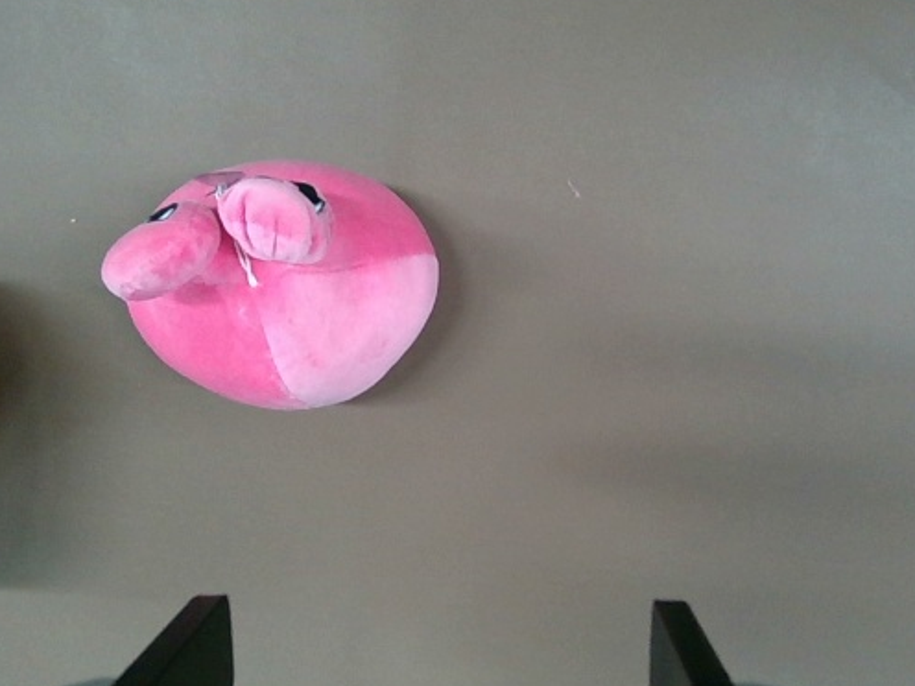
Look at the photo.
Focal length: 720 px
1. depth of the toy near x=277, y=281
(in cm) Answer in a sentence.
Measured from the camera, the toy near x=277, y=281 is 37.6 cm away.
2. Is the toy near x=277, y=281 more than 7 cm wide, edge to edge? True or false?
true
